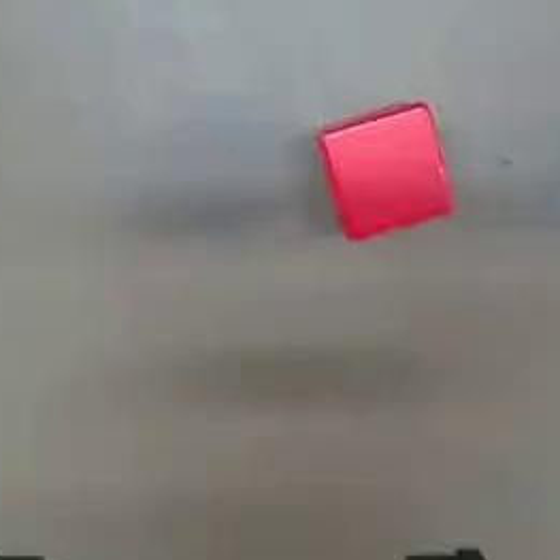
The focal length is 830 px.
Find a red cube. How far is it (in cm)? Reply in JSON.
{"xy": [386, 160], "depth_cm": 34.8}
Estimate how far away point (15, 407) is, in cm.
49.3
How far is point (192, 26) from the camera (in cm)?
44.1
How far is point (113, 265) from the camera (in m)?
0.472
